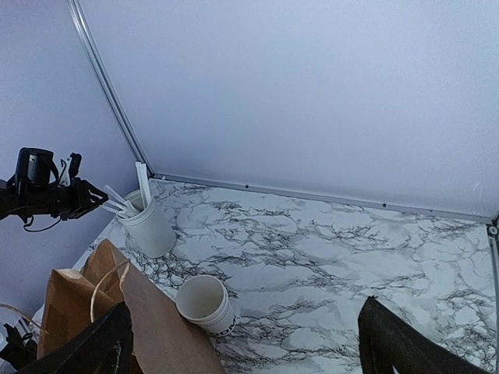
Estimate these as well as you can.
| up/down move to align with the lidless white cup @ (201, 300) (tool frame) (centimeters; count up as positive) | -30.4 |
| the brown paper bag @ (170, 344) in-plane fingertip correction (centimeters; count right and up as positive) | (-8.6, -19.8) |
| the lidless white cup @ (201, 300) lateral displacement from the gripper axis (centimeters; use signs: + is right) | -7.6 |
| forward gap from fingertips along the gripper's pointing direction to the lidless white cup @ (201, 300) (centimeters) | 26.0 |
